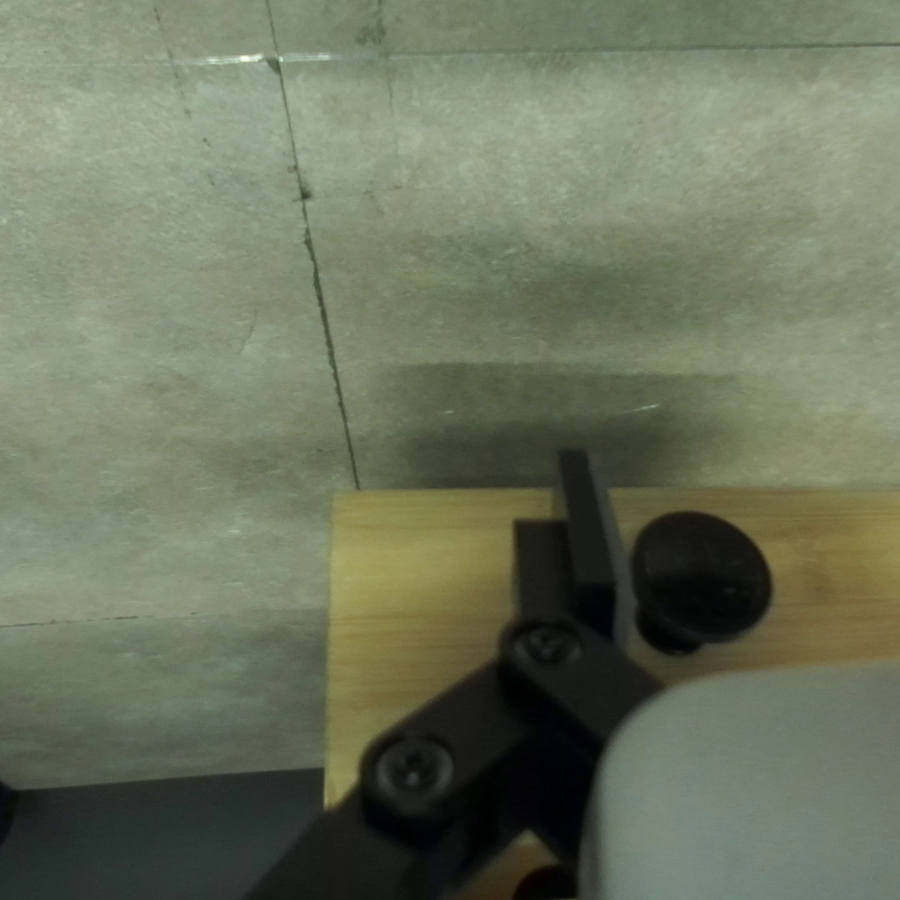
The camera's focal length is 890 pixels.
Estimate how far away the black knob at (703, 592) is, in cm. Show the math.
Real span ≈ 2.9 cm
Edges: (695, 511), (708, 643)
Span in the image = √((708 - 695)² + (643 - 511)²) = 133 px
Depth = focal length · real span / span in the image = 890 · 2.9 / 133 = 19.4 cm
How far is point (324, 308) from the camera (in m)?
0.280
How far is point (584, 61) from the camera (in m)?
0.216
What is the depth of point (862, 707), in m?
0.076
